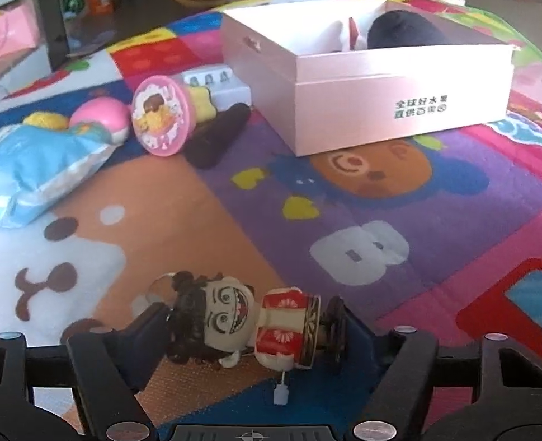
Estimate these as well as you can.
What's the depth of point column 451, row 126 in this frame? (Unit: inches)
12
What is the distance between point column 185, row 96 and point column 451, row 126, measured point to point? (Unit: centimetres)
20
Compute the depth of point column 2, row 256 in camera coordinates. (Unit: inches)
8
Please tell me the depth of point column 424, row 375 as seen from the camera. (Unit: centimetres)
8
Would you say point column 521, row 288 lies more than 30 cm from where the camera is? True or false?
false
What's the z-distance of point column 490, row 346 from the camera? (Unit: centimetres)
9
